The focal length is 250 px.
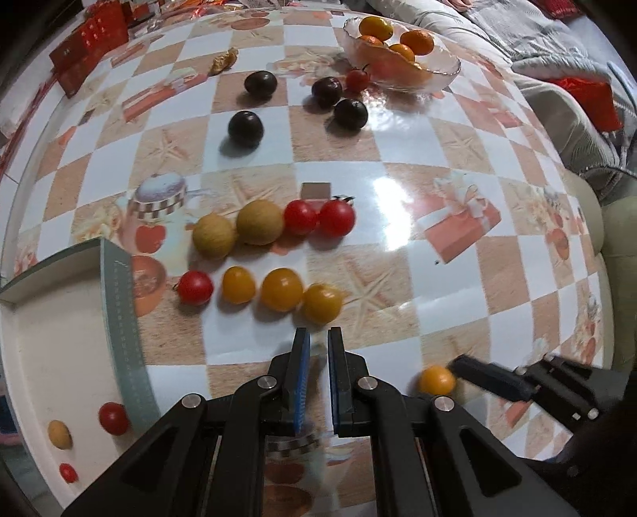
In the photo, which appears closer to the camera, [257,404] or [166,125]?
[257,404]

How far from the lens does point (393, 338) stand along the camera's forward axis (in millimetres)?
144

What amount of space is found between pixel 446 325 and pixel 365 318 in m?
0.060

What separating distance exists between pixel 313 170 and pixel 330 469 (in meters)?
0.203

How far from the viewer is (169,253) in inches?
5.35

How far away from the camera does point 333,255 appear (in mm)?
150

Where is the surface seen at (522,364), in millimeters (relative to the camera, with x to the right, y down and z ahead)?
(182, 84, 154)

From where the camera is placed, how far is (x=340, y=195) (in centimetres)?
15.9

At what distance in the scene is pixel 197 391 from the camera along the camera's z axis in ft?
0.400

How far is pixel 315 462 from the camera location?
0.122 meters

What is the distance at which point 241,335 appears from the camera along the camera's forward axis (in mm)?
133

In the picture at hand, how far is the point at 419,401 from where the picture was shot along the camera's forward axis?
71 mm

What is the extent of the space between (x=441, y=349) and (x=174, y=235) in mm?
193

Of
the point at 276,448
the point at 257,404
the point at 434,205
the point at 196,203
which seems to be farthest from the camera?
the point at 434,205

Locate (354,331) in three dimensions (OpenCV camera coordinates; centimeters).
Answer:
(2.0, 3.5, 14.2)

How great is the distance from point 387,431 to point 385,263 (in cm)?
11.1

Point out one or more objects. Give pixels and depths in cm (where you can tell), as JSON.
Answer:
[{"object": "white box", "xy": [55, 358]}, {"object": "red tomato", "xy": [357, 79], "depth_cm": 16.8}]

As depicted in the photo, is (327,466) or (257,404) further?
(327,466)
